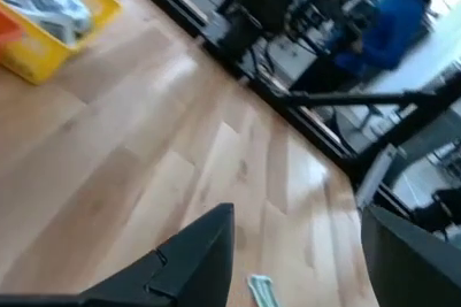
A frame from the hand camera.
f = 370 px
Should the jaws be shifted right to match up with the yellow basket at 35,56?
No
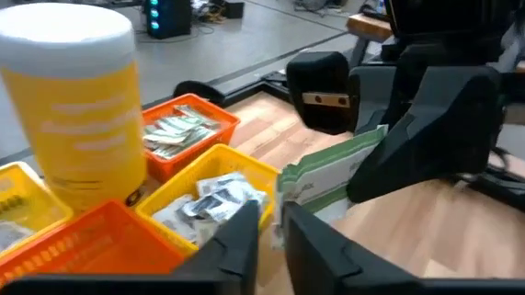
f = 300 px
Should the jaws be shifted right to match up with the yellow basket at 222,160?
No
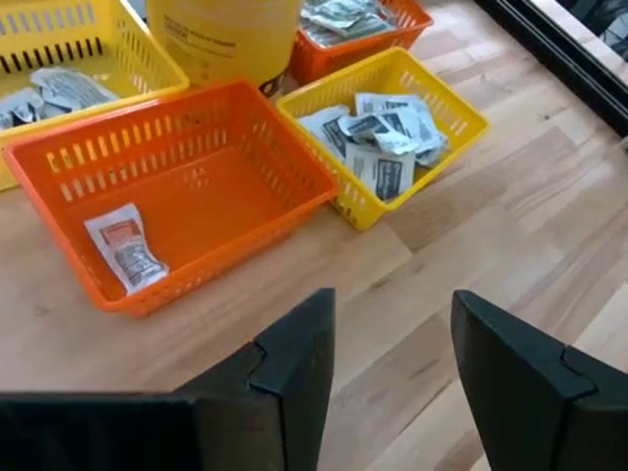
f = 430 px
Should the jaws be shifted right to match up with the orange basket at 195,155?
No
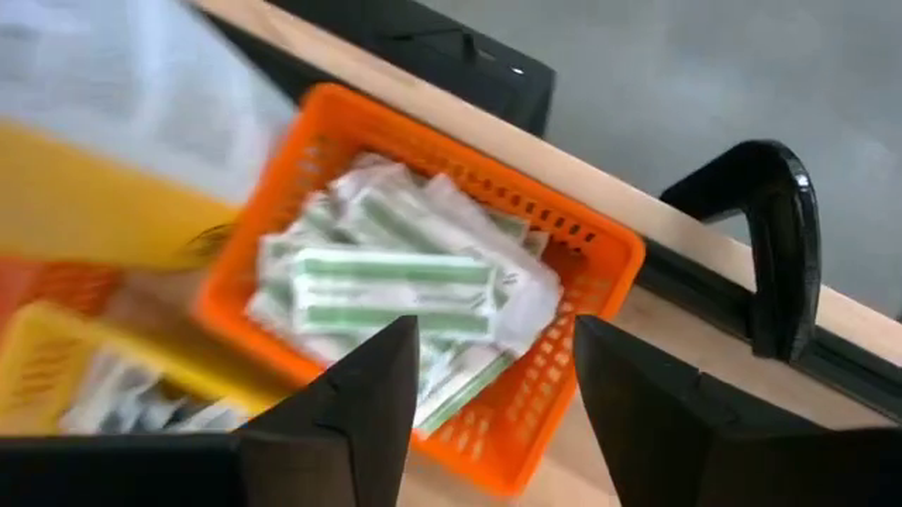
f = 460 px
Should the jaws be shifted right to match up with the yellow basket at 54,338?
No
